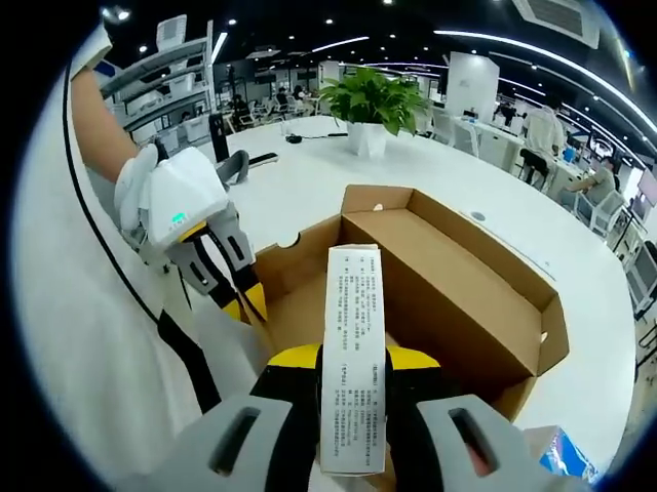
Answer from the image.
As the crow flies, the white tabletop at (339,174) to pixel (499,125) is 224.5 in.
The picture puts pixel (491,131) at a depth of 85.4 in.
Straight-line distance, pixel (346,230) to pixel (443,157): 29.5 in.
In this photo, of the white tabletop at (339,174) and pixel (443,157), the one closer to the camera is the white tabletop at (339,174).
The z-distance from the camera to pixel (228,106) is 139.3 in.
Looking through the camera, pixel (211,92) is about 48.8 in away.
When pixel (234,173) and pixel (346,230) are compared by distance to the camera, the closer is pixel (346,230).
